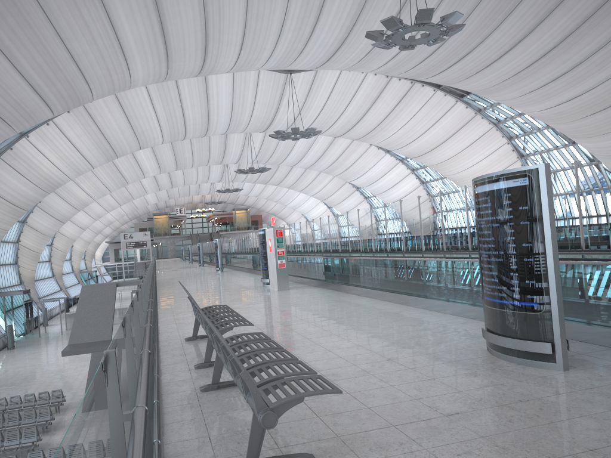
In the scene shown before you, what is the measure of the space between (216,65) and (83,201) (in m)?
36.5

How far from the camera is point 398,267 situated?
34.0 feet

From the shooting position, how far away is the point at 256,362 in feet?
13.3

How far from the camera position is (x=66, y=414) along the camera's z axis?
859 inches

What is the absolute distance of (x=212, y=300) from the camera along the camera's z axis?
45.3ft

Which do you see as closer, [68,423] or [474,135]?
[68,423]

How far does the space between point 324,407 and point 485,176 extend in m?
2.81

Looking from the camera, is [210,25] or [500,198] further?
[210,25]

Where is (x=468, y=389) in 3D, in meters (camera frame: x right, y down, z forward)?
(1.37, 1.35, 4.46)

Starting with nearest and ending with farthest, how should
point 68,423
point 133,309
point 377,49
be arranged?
point 133,309, point 68,423, point 377,49

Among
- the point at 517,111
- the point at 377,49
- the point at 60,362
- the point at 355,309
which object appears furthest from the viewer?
the point at 517,111

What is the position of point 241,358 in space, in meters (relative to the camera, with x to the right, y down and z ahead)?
(-0.53, 1.06, 4.35)

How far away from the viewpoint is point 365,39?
94.8 ft

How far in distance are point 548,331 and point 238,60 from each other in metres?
27.2

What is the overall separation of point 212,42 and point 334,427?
83.2 ft

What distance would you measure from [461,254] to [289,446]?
7.69 m

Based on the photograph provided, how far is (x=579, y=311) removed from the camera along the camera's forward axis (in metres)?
5.97

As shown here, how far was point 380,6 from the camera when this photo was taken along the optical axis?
2633 centimetres

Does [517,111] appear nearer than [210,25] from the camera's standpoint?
No

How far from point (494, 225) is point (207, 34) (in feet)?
76.3

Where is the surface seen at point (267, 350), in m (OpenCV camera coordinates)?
(-0.32, 1.02, 4.44)

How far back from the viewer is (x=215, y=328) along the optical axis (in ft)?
9.88

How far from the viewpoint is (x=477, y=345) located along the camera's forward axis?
6066 millimetres
